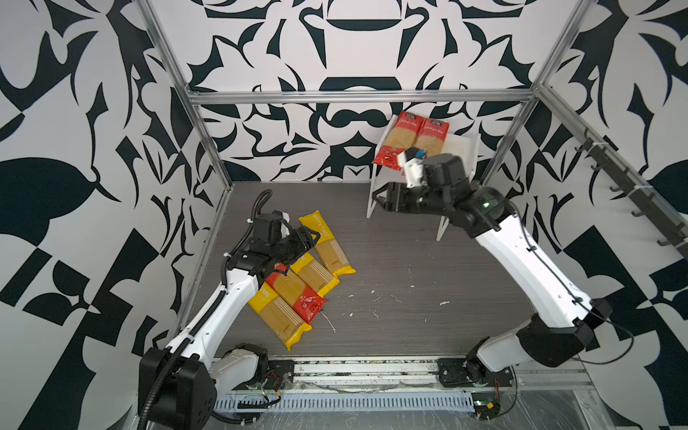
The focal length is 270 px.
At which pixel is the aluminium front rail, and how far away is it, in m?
(419, 374), 0.766 m
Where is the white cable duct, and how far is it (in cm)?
(349, 402), 71.9 cm
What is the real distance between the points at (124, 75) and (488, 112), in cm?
116.4
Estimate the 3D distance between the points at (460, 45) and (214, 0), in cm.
73.8
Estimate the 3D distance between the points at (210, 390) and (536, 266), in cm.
55.6
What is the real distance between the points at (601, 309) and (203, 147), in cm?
124.6
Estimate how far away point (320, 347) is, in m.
0.809
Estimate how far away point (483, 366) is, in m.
0.646
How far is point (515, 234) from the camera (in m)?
0.442
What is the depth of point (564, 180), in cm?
84.1
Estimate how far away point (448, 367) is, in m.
0.762
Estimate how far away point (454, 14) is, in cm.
78.6
